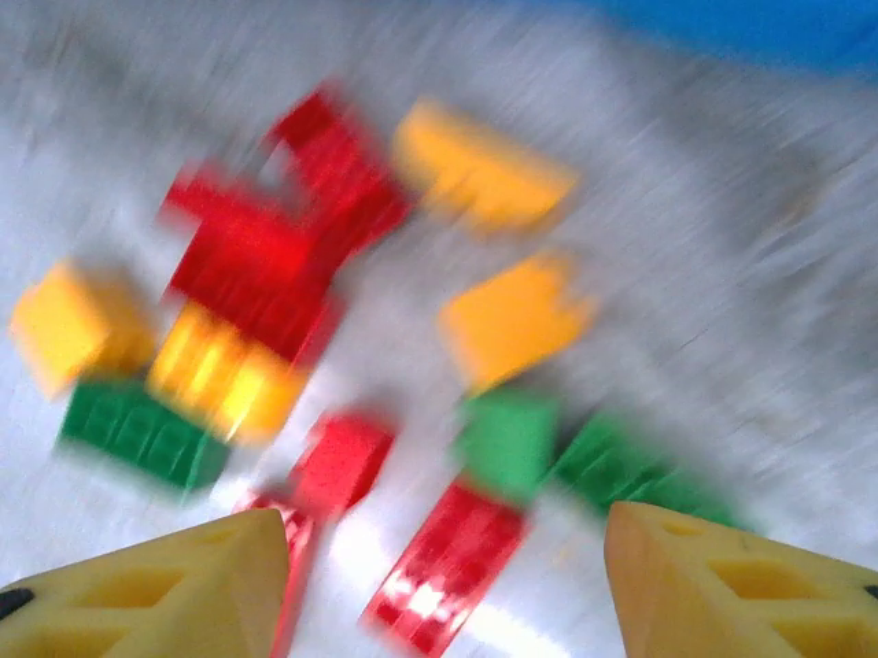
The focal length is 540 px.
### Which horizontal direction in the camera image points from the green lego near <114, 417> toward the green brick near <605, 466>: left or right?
right

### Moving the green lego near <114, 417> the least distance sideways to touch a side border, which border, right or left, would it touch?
left

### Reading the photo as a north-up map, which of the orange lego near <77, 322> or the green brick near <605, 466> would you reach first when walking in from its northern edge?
the orange lego

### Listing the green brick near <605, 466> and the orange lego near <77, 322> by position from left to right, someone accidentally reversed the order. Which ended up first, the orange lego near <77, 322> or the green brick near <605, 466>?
the green brick

